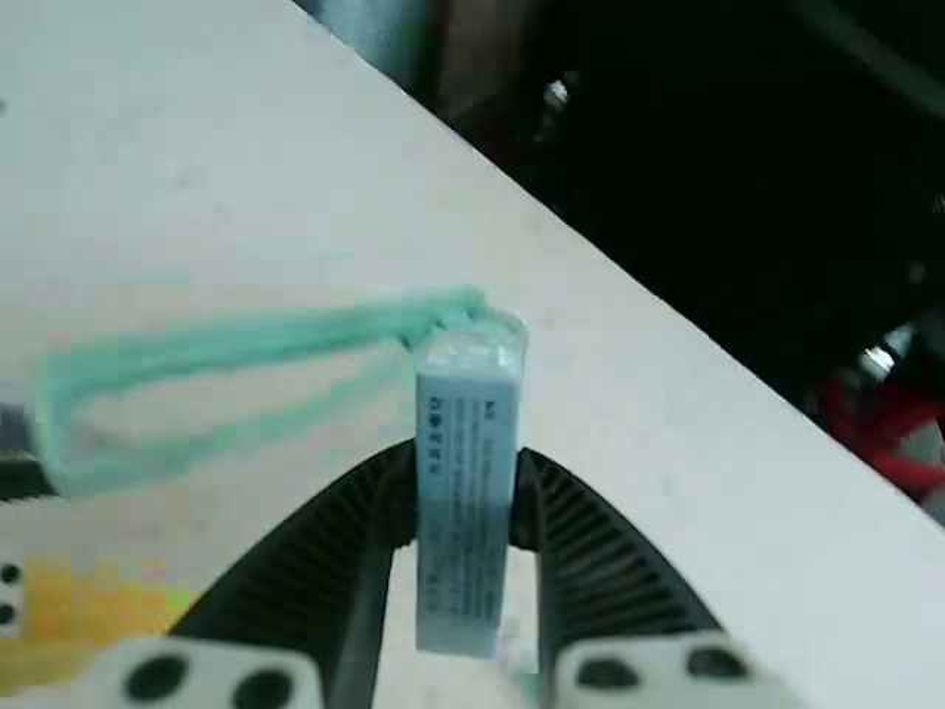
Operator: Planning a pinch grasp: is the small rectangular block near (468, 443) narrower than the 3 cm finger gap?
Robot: yep
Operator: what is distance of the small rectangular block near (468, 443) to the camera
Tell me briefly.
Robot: 12.0 cm or so.
